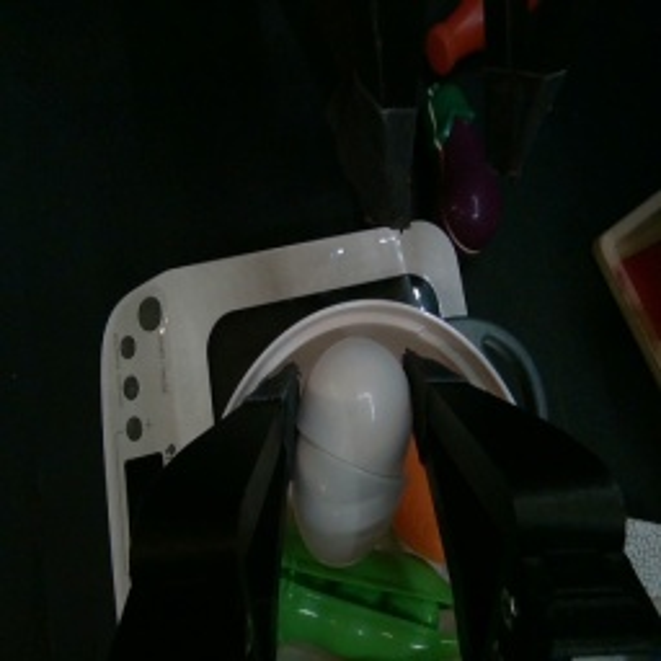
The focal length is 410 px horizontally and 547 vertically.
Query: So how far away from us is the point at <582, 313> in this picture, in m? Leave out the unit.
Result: 0.243
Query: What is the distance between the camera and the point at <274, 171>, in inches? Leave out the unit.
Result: 9.4
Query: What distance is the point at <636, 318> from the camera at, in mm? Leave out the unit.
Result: 230
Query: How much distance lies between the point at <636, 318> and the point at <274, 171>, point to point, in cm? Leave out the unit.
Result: 21.8
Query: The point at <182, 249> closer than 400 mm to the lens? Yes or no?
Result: Yes.
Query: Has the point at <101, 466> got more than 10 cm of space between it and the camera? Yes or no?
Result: Yes.
